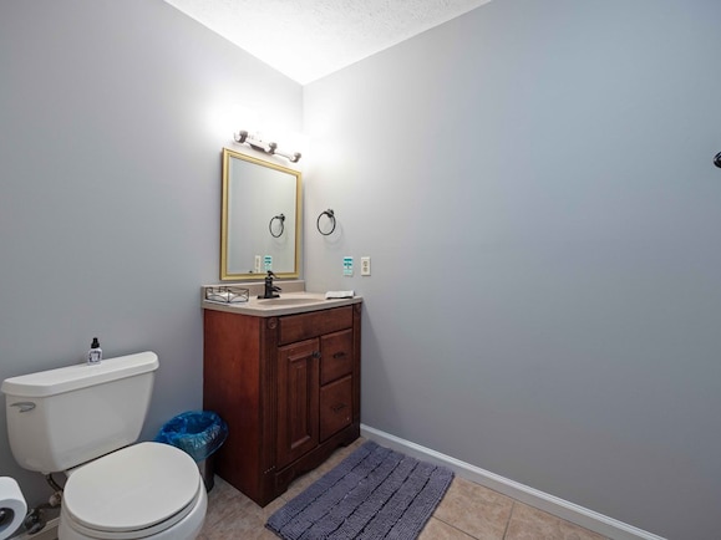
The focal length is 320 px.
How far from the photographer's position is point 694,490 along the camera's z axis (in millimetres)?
1131

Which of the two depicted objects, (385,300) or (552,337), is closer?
(552,337)

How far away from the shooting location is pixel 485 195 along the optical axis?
159cm

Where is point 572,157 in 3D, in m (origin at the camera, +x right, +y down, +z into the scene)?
(0.94, -0.50, 1.36)

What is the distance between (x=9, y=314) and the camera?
1.24 meters

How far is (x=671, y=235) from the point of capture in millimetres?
1163

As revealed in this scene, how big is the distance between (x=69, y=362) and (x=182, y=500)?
2.78 ft

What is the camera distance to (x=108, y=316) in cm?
148

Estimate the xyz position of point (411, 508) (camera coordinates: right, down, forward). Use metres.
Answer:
(0.24, 1.09, 1.43)

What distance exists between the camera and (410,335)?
184 centimetres

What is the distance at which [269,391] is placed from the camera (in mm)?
1489

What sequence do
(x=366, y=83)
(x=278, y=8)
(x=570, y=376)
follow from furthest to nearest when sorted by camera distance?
(x=366, y=83), (x=278, y=8), (x=570, y=376)

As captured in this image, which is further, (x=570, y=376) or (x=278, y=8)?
(x=278, y=8)

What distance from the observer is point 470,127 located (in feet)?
5.34

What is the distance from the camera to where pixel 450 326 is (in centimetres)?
170

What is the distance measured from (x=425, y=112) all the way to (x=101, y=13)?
158cm

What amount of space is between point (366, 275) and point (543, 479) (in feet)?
4.48

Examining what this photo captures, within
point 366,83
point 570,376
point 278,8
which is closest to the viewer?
point 570,376

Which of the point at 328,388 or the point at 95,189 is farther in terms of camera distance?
the point at 328,388

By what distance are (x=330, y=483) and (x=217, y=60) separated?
7.92 ft

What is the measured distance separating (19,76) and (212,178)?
775 mm

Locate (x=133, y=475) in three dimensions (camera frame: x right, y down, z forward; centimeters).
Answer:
(-75, 69, 108)

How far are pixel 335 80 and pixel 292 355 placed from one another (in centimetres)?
184
